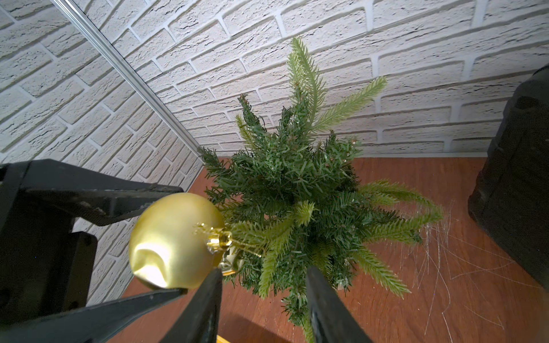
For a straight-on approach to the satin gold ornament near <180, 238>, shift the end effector 4.7 cm left and 0.9 cm up.
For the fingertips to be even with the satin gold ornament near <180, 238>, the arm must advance 1.5 cm.
